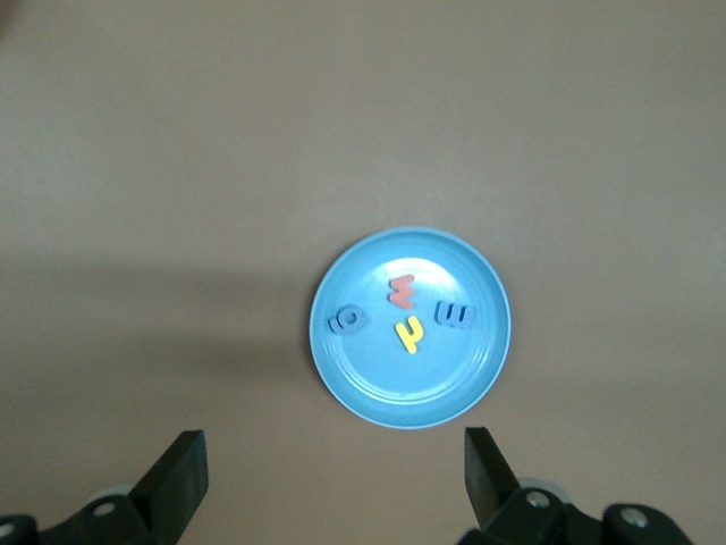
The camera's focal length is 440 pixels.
I'd like to know the distance between the spot at pixel (294, 514) and the spot at pixel (632, 271). (in meters) Roughly is fine.
Answer:
0.44 metres.
Looking at this photo, what's the depth of the spot at pixel (294, 514), in meters? Roughly is fine.
Answer:
0.45 metres.
Where along the depth axis is the spot at pixel (632, 271), counting from the camera, in meters? Roughly is fine.
Answer:
0.47 metres.
